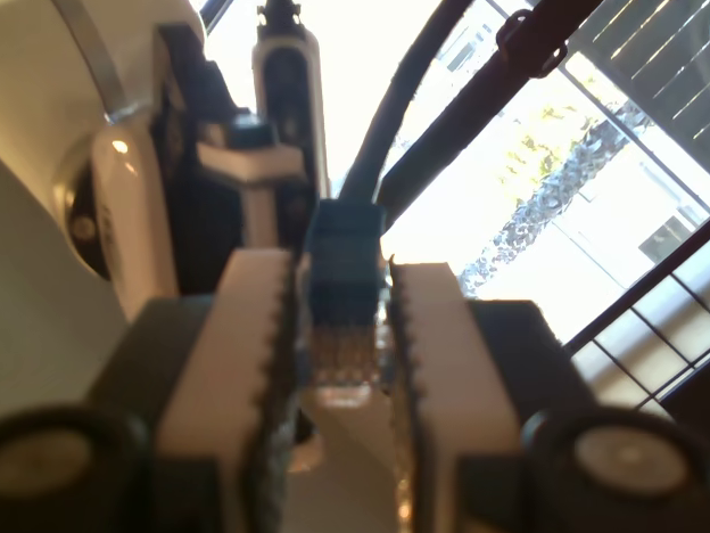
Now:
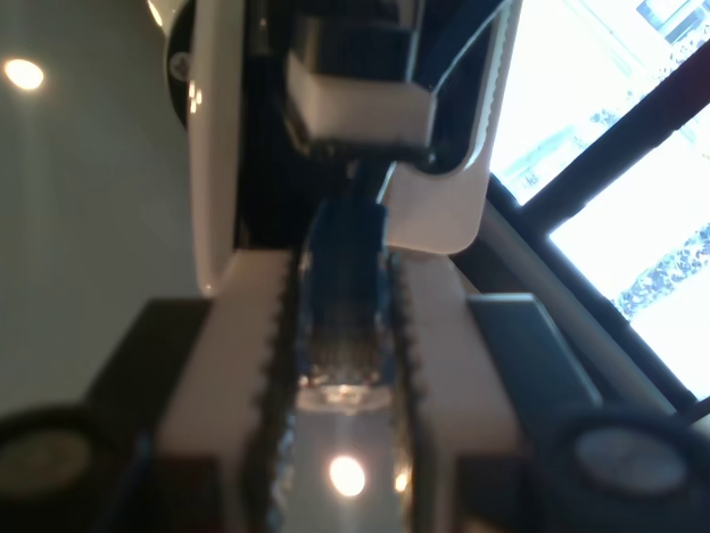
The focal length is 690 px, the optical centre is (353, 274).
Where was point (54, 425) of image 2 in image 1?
on the gripper
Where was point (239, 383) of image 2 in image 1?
on the gripper
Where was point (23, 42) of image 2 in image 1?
out of view
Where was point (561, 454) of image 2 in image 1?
on the gripper
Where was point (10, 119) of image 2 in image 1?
out of view
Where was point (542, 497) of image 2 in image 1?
on the gripper
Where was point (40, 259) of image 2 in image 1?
out of view
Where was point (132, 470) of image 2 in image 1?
on the gripper
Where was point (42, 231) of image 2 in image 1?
out of view
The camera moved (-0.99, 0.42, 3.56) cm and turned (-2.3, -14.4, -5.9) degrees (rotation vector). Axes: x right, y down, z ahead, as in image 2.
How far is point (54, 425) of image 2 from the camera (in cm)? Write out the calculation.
Same point in image 1: it moves with the camera, so can't triangulate
Depth ≈ 7.6 cm
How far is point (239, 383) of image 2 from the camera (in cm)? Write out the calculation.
Same point in image 1: it moves with the camera, so can't triangulate
Depth ≈ 8.5 cm
